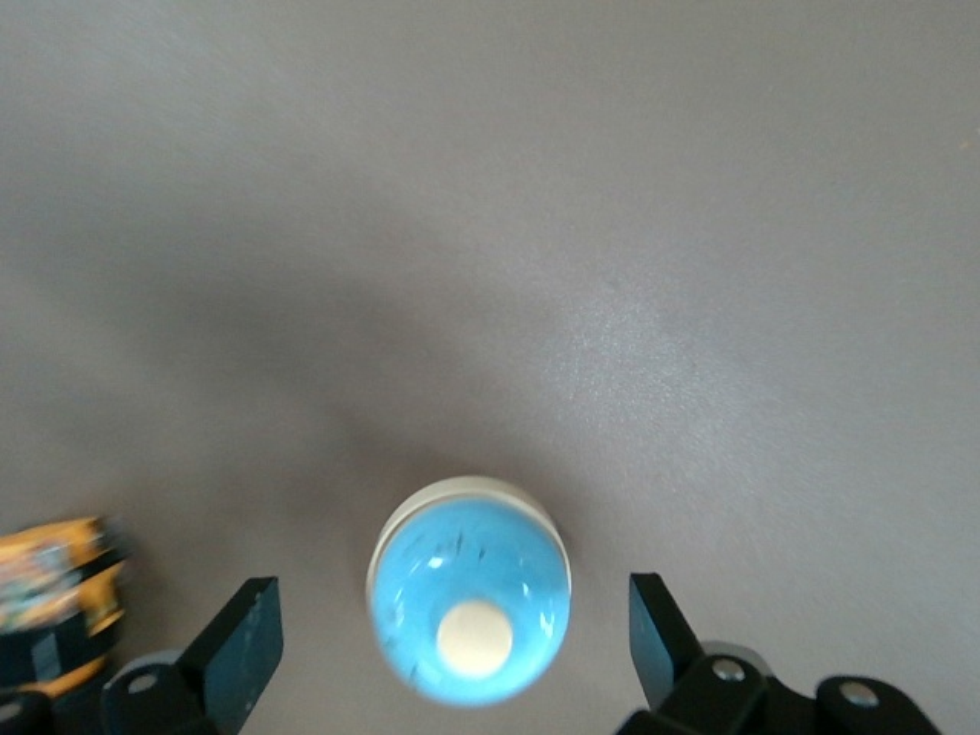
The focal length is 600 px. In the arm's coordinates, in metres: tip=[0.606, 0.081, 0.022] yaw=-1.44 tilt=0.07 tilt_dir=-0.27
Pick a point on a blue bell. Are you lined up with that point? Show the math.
Blue bell: pixel (467, 591)
Going straight down, the gripper lands at: (454, 585)
Offset right in the picture ≈ 0.003 m
Offset up in the picture ≈ 0.002 m
Picture right, in the arm's axes = (cos(yaw), sin(yaw)) = (cos(-1.44), sin(-1.44)) = (0.130, -0.991)
Picture up, in the arm's axes = (-sin(yaw), cos(yaw)) = (0.991, 0.130)
Move = offset right × picture right + offset up × picture up = 0.003 × (0.130, -0.991) + 0.002 × (0.991, 0.130) = (0.002, -0.003) m
Goal = tip + move = (0.606, 0.081) + (0.002, -0.003) = (0.608, 0.078) m
Distance to move = √(0.002² + (-0.003)²) = 0.004 m
Lined up (within 0.02 m)? 0.004 < 0.02, so yes
